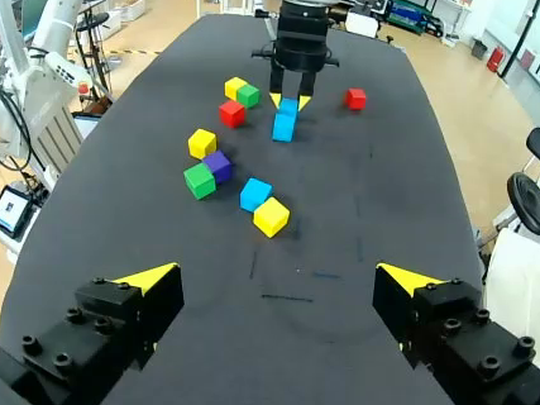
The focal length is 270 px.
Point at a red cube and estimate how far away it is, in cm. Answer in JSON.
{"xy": [233, 113], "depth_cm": 41.0}
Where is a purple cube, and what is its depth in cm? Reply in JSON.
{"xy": [216, 161], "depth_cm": 34.5}
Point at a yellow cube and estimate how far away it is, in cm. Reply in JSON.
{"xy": [272, 215], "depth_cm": 30.7}
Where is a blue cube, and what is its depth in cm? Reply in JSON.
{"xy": [256, 193], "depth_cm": 32.4}
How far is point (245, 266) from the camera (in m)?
0.295
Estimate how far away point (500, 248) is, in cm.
74.2
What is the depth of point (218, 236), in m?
0.314
